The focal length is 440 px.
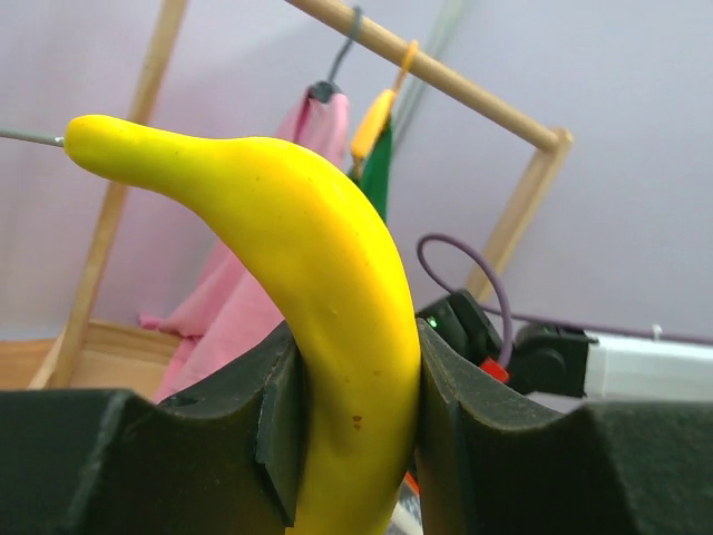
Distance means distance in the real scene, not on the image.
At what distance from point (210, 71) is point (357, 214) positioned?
678mm

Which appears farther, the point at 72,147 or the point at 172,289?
the point at 172,289

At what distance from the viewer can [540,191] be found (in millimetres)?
643

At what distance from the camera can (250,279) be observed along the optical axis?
39.5 centimetres

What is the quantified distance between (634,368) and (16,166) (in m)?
0.726

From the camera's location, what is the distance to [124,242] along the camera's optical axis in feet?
2.244

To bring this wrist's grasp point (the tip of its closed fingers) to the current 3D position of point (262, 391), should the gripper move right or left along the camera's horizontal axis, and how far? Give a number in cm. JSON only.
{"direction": "left", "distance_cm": 1.8}

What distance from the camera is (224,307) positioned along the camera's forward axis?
0.403m

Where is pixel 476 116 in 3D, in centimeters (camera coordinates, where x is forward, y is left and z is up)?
(89.8, -23.4, 32.1)

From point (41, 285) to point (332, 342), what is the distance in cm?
70.1

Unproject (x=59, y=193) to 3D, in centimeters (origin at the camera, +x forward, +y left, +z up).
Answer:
(58.5, 41.3, 10.6)

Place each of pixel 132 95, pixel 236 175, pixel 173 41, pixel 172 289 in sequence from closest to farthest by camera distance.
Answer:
1. pixel 236 175
2. pixel 173 41
3. pixel 132 95
4. pixel 172 289

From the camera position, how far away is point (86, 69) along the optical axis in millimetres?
544

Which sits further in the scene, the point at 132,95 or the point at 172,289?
the point at 172,289

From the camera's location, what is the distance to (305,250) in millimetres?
89

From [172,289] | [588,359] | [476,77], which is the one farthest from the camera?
[476,77]

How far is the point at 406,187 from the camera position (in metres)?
0.991

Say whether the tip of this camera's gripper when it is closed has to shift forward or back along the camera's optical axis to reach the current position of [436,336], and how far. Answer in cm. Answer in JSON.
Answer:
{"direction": "back", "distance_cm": 2.7}

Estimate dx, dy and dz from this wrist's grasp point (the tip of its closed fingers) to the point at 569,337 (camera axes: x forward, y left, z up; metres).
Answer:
(0.239, -0.186, -0.040)

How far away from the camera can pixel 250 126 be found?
75.0cm

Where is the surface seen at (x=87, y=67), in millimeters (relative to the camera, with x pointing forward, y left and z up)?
(543, 349, 258)

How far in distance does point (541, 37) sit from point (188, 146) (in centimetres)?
90.1

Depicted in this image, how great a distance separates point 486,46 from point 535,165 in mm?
369

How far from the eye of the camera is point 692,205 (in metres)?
0.640

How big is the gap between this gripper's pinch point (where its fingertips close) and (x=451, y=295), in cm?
30.3

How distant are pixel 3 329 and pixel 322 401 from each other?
2.356 feet
